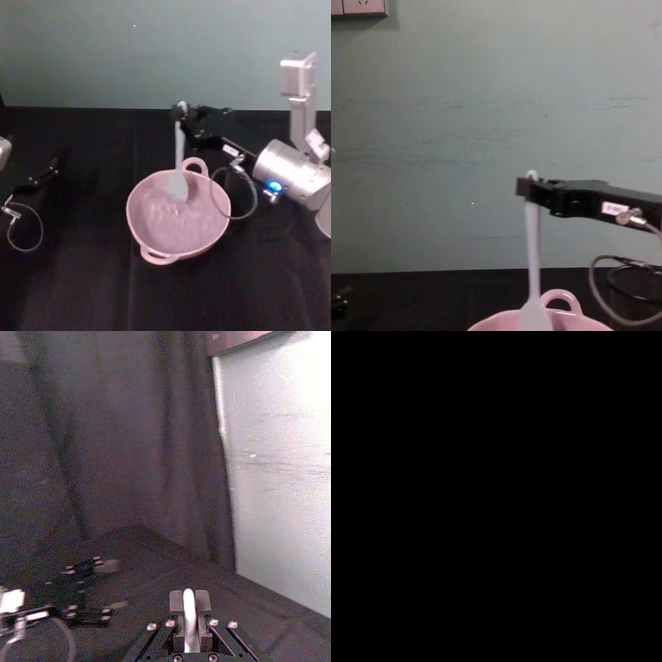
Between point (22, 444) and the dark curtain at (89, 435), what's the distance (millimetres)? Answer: about 177 millimetres
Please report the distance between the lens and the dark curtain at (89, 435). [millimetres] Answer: about 792 millimetres
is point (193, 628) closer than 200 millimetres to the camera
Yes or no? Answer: yes
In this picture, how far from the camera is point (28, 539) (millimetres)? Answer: about 774 millimetres
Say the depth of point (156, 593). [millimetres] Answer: about 529 millimetres
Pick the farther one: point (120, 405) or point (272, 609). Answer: point (120, 405)
